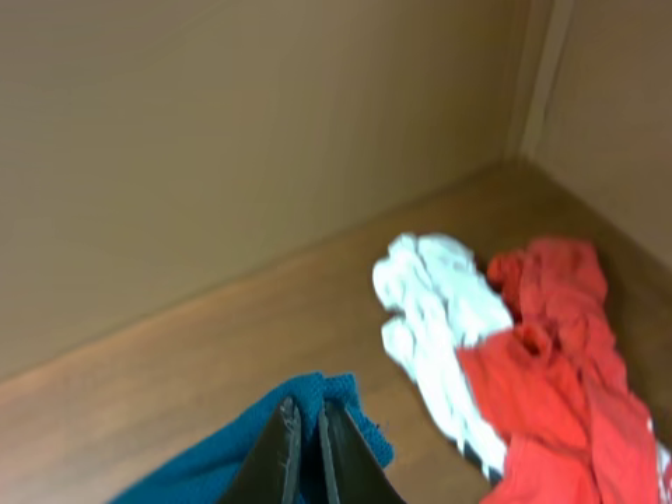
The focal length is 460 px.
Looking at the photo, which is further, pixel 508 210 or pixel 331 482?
pixel 508 210

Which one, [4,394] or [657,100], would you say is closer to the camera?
[657,100]

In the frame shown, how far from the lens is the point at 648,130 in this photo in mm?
598

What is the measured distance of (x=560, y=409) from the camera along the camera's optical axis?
49.7 centimetres

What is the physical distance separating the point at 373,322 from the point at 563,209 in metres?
0.363

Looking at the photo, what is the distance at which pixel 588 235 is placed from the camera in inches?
27.53

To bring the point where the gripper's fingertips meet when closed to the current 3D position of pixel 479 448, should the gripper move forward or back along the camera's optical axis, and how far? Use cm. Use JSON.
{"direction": "forward", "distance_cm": 41.1}

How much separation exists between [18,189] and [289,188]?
0.348 metres

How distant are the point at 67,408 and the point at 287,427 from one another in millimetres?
753

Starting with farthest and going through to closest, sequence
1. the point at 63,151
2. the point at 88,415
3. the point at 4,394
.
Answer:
the point at 4,394 > the point at 88,415 > the point at 63,151

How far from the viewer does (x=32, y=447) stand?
25.28 inches

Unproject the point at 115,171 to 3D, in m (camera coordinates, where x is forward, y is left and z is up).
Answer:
(0.556, 0.277, 0.101)

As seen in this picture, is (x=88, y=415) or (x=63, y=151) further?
(x=88, y=415)

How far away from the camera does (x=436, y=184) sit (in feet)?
2.646

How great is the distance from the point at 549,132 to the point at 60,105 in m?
0.710

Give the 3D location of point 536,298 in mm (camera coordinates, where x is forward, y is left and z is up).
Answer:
(586, -255, -59)

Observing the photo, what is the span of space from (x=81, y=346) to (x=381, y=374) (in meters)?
0.507

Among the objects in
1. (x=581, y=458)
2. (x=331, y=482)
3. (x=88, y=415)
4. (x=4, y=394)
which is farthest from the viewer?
(x=4, y=394)

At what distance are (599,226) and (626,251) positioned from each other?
58mm

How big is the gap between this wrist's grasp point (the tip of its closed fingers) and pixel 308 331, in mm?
595

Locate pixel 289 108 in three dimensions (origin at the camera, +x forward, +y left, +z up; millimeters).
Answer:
(590, 62, 188)

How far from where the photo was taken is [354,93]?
61.2 cm

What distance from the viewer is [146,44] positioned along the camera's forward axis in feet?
1.535

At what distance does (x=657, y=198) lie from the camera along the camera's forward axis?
24.53 inches

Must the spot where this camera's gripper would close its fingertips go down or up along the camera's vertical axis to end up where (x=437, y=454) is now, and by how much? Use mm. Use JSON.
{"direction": "down", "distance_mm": 202}

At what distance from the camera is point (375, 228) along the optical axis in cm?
79.5

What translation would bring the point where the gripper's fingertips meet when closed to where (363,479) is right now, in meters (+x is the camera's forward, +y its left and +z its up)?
(-0.034, -0.008, 0.004)
